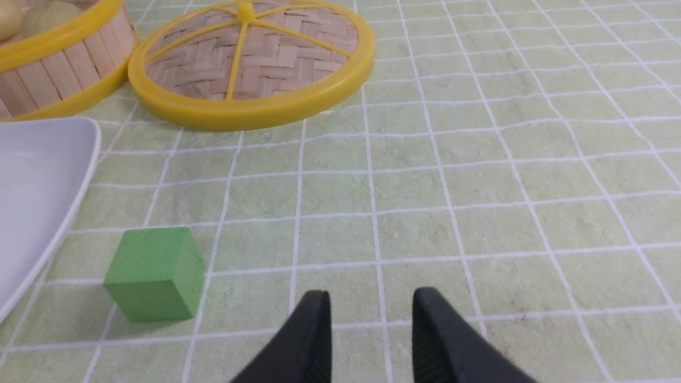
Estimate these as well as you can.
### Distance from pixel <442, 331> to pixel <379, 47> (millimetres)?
403 millimetres

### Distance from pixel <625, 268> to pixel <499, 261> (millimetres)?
64 millimetres

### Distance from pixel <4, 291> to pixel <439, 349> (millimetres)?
269 millimetres

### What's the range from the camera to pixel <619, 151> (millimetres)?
327 millimetres

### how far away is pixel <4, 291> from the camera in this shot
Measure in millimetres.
262 millimetres

